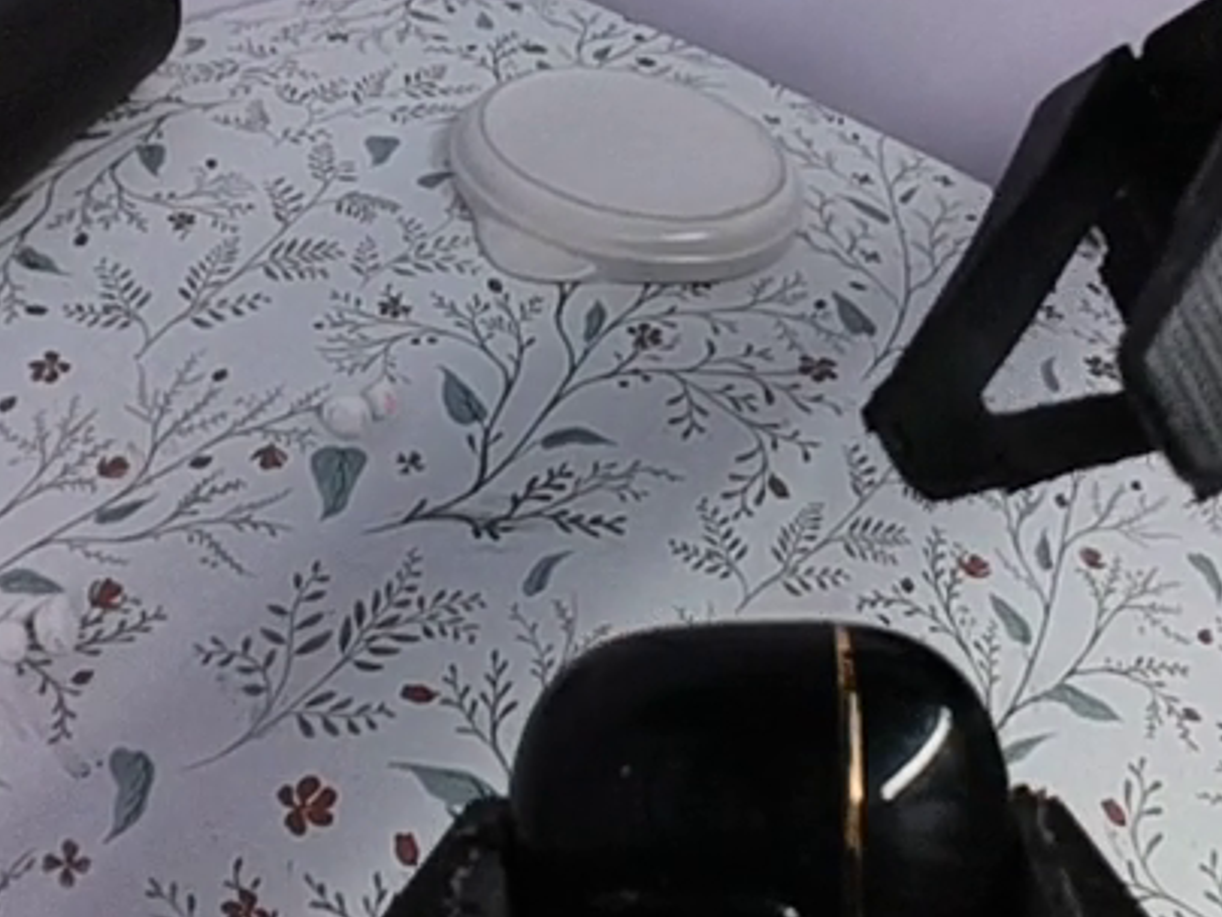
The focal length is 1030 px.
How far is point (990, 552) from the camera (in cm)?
38.2
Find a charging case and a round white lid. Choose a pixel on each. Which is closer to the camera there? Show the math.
Charging case: pixel (712, 827), depth ≈ 7.3 cm
Round white lid: pixel (621, 177), depth ≈ 47.7 cm
Depths: 7.3 < 47.7
Answer: charging case
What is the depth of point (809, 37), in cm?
72.4
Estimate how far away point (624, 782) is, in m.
0.075
